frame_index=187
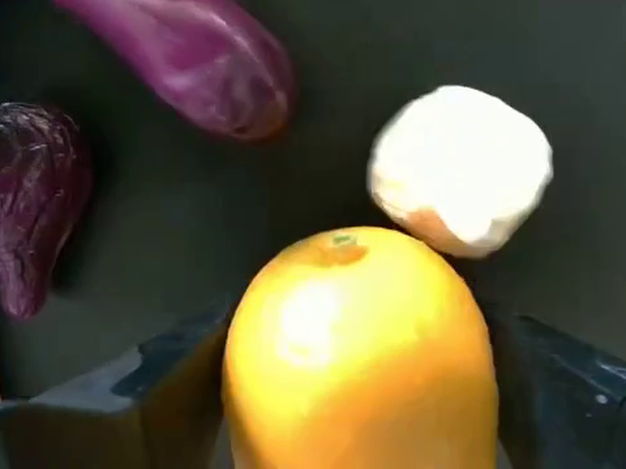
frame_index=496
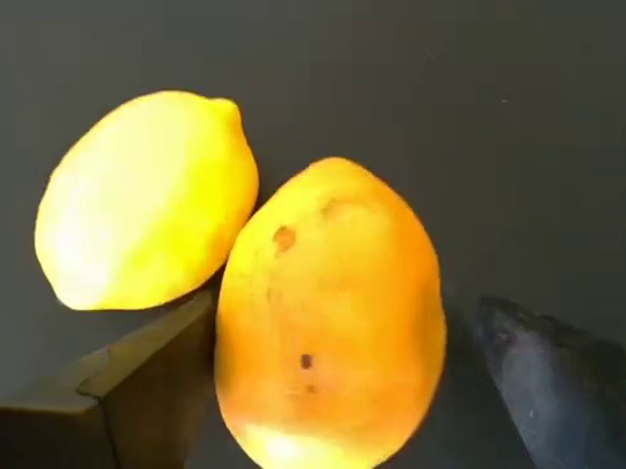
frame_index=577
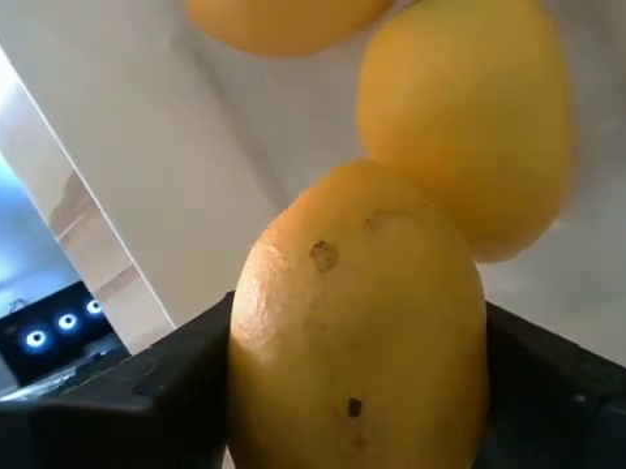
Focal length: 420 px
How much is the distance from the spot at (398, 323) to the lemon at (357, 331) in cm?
about 0.7 cm

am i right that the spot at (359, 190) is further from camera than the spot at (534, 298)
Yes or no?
no

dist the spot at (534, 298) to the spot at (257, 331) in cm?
about 12.6 cm

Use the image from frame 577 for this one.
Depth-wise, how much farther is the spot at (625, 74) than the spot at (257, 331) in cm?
about 5.3 cm

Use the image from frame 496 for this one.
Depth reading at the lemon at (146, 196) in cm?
about 10.1 cm

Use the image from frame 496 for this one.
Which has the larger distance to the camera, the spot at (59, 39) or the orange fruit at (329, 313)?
the spot at (59, 39)

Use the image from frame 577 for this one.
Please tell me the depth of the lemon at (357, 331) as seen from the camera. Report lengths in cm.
about 7.0 cm

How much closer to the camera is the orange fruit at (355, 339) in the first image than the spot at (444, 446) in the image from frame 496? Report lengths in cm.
5.2 cm

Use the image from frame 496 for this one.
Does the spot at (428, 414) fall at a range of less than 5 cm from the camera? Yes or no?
no

